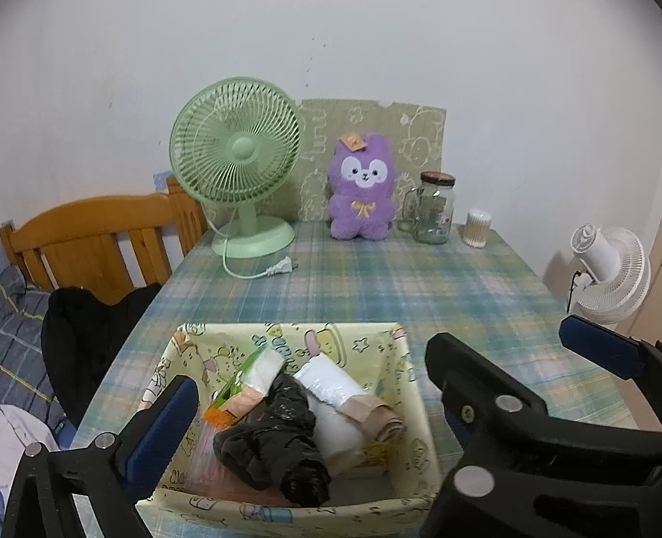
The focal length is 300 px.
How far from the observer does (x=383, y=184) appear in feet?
1.880

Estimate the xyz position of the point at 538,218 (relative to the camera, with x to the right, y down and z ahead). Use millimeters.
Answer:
(589, -154, 685)

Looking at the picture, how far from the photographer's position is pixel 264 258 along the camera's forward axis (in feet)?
1.770

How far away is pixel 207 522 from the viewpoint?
4.92 inches

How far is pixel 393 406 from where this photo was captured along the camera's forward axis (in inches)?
8.07

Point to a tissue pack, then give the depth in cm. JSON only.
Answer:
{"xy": [249, 386], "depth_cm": 19.5}

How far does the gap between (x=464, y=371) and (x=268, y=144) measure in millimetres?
441

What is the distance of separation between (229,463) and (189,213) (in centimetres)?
59.7

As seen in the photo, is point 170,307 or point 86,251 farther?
point 86,251

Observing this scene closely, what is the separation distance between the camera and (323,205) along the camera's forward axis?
0.682m

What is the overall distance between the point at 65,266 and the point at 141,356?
2.491 ft

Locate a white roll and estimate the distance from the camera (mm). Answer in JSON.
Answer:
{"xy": [336, 405], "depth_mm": 198}

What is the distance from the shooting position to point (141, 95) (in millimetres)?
507

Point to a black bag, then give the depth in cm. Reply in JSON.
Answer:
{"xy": [278, 444], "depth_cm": 15.3}

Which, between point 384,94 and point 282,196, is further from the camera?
point 282,196

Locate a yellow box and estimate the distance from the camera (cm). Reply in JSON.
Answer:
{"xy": [418, 420], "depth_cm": 16.5}

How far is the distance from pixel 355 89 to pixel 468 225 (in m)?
0.377

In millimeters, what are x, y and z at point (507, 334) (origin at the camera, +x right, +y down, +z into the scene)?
(254, 88, 364)

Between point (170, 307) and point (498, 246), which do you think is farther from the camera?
point (498, 246)

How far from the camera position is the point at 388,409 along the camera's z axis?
0.601ft

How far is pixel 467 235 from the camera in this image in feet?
1.983
